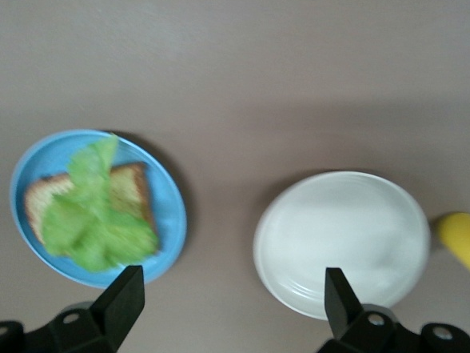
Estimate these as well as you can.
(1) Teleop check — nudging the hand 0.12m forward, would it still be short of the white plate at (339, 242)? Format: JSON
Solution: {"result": true}
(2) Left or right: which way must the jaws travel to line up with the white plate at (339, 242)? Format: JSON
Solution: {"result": "right"}
